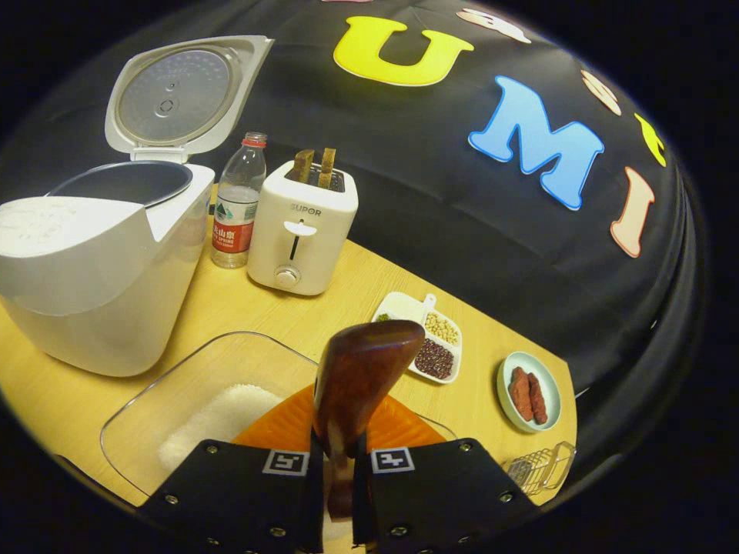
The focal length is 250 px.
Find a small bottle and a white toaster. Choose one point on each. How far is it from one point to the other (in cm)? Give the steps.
Small bottle: pixel (244, 174), depth ≈ 25.5 cm
White toaster: pixel (305, 212), depth ≈ 25.0 cm
Gap across the image ≈ 10.0 cm
Depth gap = 25.5 - 25.0 = 0.5 cm
Straight-line distance = sqrt(gap across the image^2 + depth gap^2) = sqrt(10.0^2 + 0.5^2) = 10.0 cm
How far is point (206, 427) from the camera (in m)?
0.158
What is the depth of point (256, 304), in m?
0.305
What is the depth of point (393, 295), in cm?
39.2
